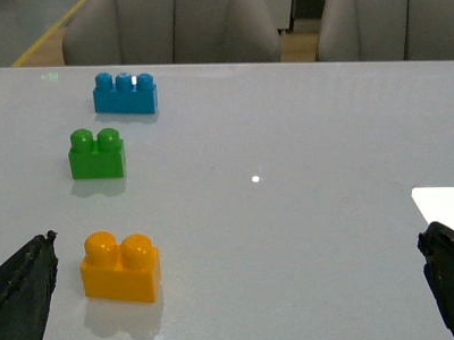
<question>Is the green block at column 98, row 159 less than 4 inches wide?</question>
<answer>yes</answer>
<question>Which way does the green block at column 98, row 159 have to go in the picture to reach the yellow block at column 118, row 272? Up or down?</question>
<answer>down</answer>
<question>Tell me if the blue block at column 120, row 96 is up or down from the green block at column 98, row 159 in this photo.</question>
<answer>up</answer>
